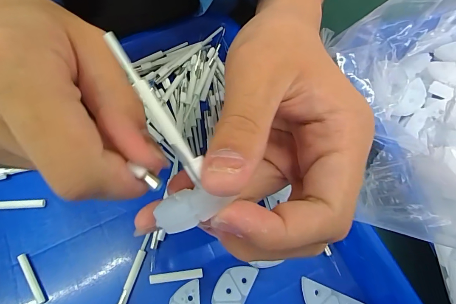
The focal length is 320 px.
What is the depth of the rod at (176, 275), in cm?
20.1
